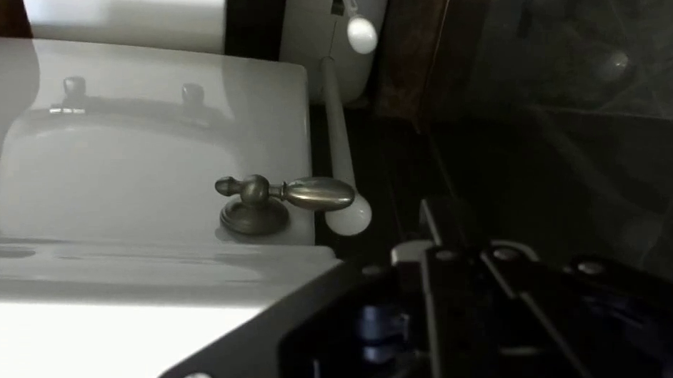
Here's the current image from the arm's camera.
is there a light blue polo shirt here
Nope
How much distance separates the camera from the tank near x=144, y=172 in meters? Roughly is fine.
Around 0.38 m
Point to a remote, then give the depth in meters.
Can't see any remote
